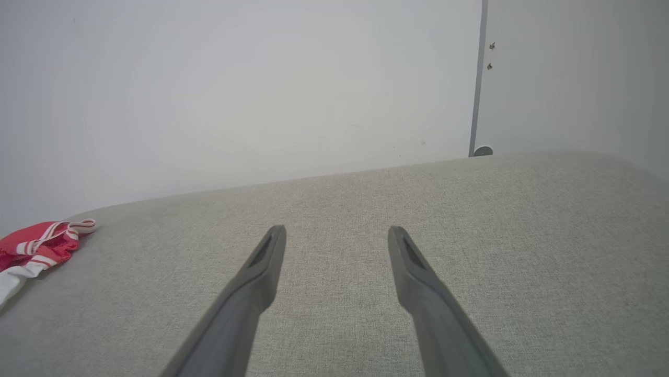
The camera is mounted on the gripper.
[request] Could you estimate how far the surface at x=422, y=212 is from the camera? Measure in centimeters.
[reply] Its depth is about 29.6 centimeters.
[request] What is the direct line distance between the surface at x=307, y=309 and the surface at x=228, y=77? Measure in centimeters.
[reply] I get 53.7 centimeters.
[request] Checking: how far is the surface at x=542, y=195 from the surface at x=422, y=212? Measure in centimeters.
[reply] Best guess: 13.8 centimeters.
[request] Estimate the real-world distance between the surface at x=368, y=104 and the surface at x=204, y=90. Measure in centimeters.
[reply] 36.6 centimeters or so.
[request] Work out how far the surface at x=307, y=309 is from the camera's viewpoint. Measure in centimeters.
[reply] I'd say 22.2 centimeters.
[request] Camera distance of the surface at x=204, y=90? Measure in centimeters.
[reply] Its depth is about 57.2 centimeters.
